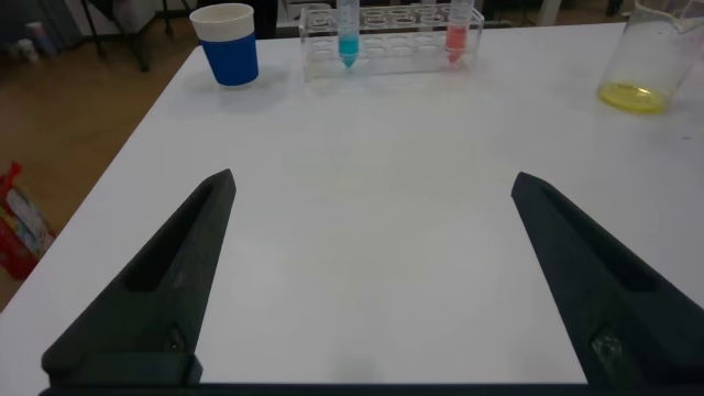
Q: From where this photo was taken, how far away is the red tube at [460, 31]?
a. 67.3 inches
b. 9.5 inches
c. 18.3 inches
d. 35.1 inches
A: c. 18.3 inches
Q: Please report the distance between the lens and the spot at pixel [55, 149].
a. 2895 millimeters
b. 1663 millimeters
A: b. 1663 millimeters
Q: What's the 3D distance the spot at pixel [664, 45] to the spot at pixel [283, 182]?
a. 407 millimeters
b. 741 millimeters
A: a. 407 millimeters
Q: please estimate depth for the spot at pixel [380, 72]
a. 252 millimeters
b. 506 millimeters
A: b. 506 millimeters
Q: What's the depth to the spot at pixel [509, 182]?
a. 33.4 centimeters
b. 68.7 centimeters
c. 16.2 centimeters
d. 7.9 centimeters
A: a. 33.4 centimeters
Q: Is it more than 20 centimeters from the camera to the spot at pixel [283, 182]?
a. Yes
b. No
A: a. Yes
